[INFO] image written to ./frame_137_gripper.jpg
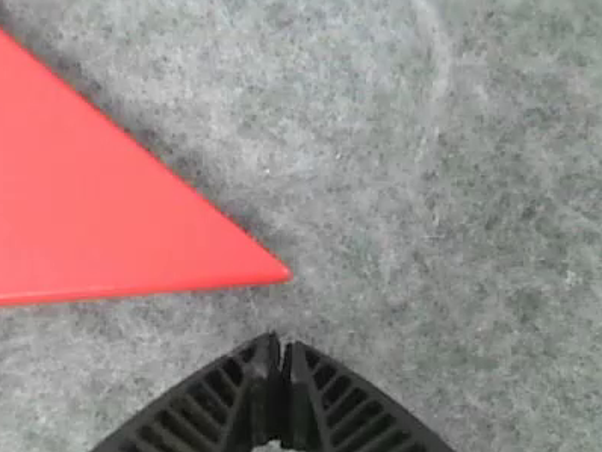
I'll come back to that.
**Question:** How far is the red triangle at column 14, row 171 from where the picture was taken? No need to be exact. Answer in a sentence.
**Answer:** The depth of the red triangle at column 14, row 171 is 13 cm.

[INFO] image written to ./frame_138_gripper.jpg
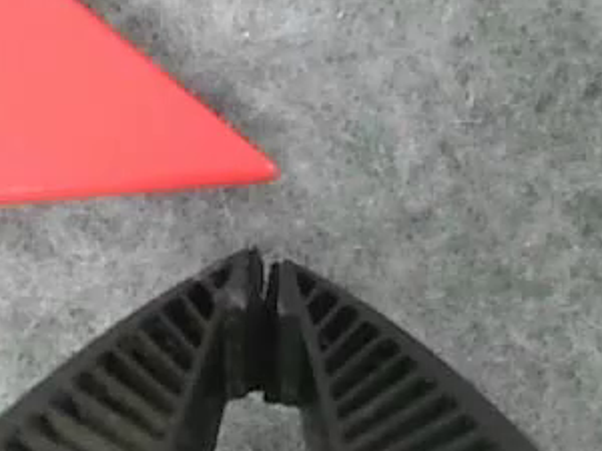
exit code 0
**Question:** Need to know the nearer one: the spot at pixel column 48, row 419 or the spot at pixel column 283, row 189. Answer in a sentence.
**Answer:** Between the spot at pixel column 283, row 189 and the spot at pixel column 48, row 419, the nearer to the camera turns out to be the spot at pixel column 48, row 419.

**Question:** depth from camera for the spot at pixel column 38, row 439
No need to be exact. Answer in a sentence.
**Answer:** Relative to the camera, the spot at pixel column 38, row 439 sits at a depth of 9 cm.

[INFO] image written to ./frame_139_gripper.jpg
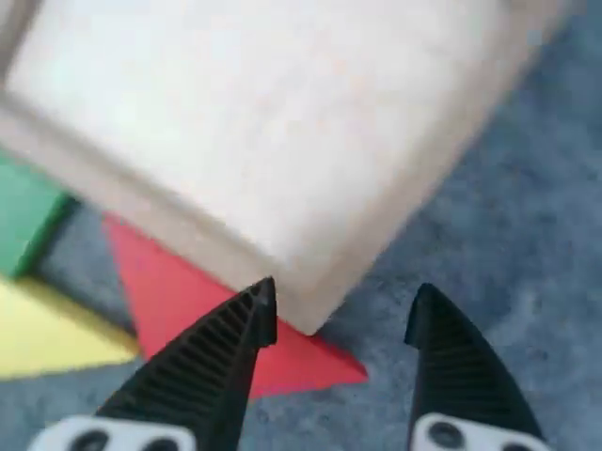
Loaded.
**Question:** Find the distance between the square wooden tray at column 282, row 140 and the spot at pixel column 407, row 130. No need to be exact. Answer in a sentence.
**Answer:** Taking depth into account, the square wooden tray at column 282, row 140 and the spot at pixel column 407, row 130 are 4 cm apart.

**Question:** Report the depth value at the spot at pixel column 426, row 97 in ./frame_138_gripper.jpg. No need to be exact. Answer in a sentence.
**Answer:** The spot at pixel column 426, row 97 in ./frame_138_gripper.jpg lies at roughly 14 cm from the camera.

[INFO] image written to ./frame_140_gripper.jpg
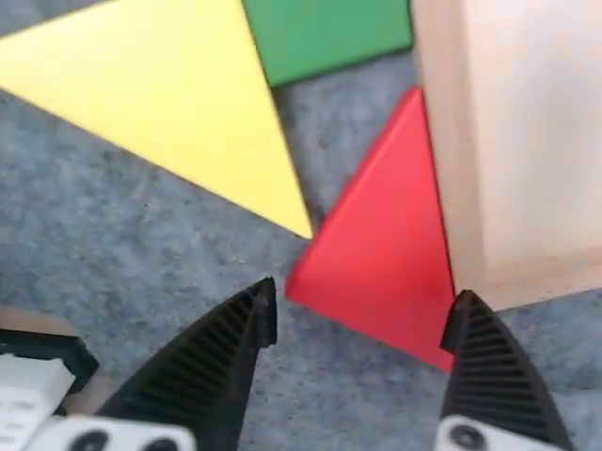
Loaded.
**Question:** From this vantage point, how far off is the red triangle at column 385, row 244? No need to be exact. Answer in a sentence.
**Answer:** The red triangle at column 385, row 244 sits 12 cm from the camera.

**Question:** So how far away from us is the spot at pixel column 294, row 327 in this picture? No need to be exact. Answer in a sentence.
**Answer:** The camera is separated from the spot at pixel column 294, row 327 by 14 cm.

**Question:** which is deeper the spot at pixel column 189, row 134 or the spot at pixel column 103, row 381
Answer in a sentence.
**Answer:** Seen from the camera, of the spot at pixel column 189, row 134 and the spot at pixel column 103, row 381 the further one is the spot at pixel column 103, row 381.

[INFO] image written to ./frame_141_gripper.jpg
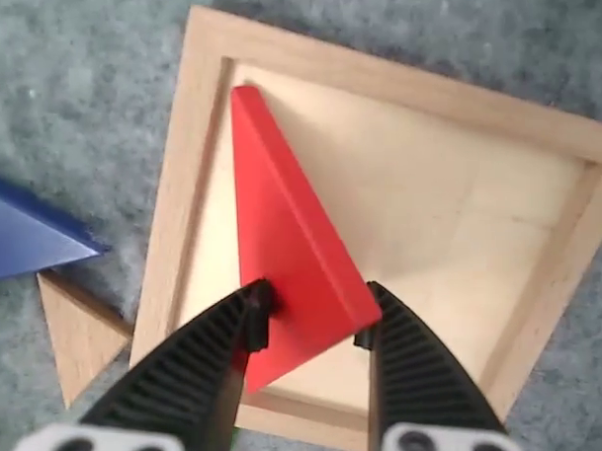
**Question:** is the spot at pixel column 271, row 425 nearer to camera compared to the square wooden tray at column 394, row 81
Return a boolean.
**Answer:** False

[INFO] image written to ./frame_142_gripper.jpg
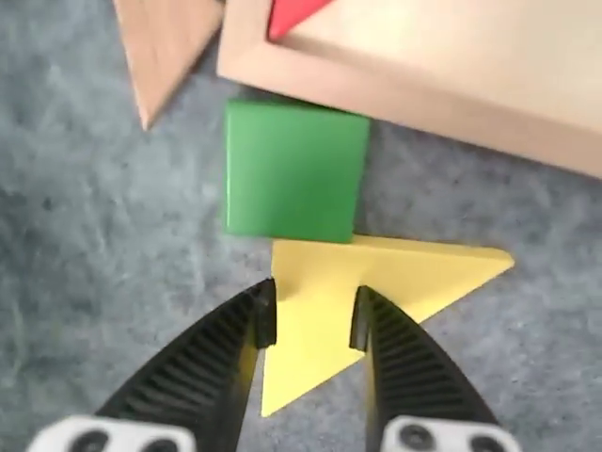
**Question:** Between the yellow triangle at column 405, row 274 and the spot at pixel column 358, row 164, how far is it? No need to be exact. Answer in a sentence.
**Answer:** The spot at pixel column 358, row 164 and the yellow triangle at column 405, row 274 sit about 4 cm from each other.

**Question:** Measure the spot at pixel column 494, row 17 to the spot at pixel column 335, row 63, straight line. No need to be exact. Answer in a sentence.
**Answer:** As the crow flies, the spot at pixel column 494, row 17 to the spot at pixel column 335, row 63 is 4 cm.

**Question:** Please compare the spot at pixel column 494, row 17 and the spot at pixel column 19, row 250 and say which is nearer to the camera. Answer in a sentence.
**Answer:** Weighing the spot at pixel column 494, row 17 against the spot at pixel column 19, row 250 for camera distance, the nearer is the spot at pixel column 494, row 17.

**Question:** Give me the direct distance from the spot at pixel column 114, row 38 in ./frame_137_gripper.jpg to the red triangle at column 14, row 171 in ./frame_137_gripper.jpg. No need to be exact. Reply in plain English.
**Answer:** Straight-line distance, the spot at pixel column 114, row 38 in ./frame_137_gripper.jpg to the red triangle at column 14, row 171 in ./frame_137_gripper.jpg: 4 cm.

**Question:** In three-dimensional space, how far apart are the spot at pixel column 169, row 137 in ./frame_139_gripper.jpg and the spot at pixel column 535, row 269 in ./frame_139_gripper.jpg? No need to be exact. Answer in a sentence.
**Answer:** A straight line from the spot at pixel column 169, row 137 in ./frame_139_gripper.jpg to the spot at pixel column 535, row 269 in ./frame_139_gripper.jpg would be 12 cm long.

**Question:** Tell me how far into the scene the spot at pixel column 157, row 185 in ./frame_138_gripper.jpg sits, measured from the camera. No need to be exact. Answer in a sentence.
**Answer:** The distance between the lens and the spot at pixel column 157, row 185 in ./frame_138_gripper.jpg is 13 cm.

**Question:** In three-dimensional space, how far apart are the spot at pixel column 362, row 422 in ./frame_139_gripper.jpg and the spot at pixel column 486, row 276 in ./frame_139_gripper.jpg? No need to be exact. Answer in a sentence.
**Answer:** The segment joining the spot at pixel column 362, row 422 in ./frame_139_gripper.jpg and the spot at pixel column 486, row 276 in ./frame_139_gripper.jpg has a length of 7 cm.

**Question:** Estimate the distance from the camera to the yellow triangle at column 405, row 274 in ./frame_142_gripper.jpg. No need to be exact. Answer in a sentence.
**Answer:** The yellow triangle at column 405, row 274 in ./frame_142_gripper.jpg is at a depth of 12 cm.

